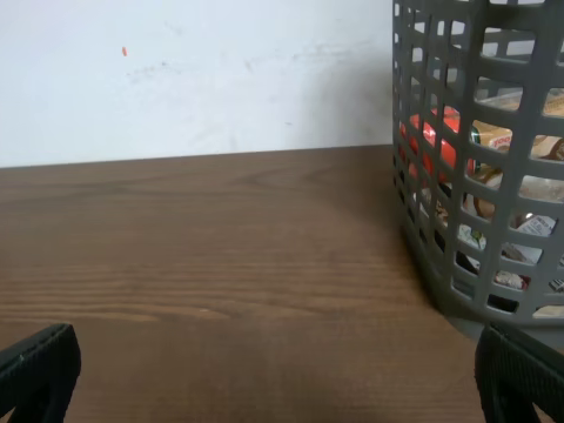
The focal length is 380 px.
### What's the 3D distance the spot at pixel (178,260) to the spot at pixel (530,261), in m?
0.303

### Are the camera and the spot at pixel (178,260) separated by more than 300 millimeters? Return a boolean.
True

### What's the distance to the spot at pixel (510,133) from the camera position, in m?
0.211

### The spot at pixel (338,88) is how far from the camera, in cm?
57.9

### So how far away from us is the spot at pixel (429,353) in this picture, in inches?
11.4

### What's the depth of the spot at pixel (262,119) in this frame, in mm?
599

